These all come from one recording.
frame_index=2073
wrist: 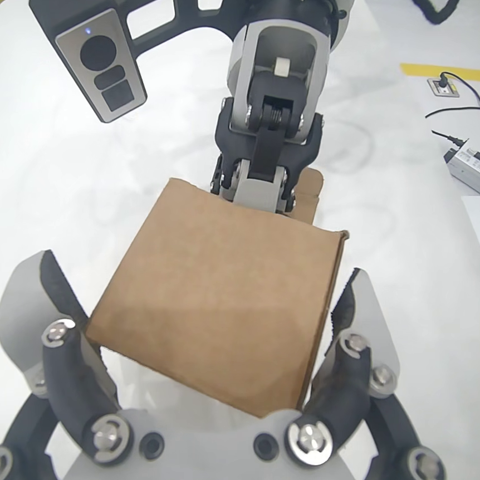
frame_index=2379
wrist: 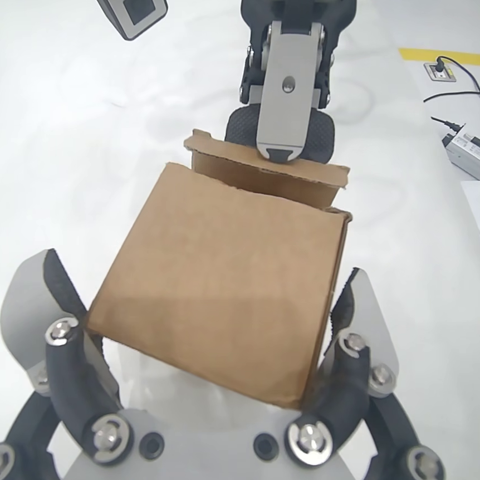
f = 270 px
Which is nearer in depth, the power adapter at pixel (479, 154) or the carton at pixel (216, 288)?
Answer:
carton
